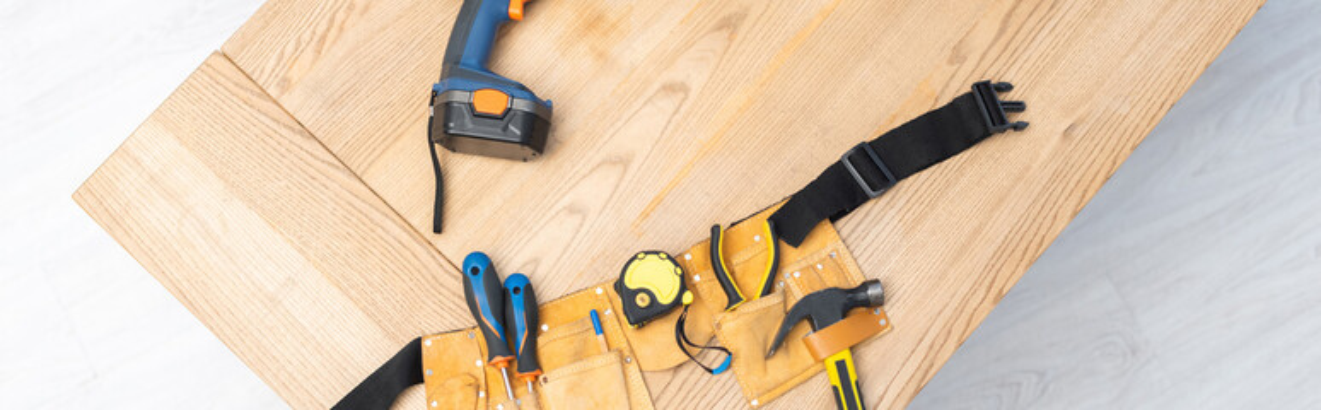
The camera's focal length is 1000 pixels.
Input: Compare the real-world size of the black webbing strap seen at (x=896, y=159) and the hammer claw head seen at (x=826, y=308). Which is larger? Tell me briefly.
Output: The black webbing strap is the bigger object.
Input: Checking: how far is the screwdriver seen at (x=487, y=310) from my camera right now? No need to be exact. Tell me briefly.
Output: Depth: 94 centimeters.
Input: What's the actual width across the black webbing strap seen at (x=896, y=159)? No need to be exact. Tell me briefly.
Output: 5 centimeters, roughly.
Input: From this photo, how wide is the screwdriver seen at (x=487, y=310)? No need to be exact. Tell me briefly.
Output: Around 3 centimeters across.
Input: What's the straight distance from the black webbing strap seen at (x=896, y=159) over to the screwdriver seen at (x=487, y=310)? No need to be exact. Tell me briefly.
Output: My estimate is 43 centimeters.
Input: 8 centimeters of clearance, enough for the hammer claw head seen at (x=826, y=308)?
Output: Yes
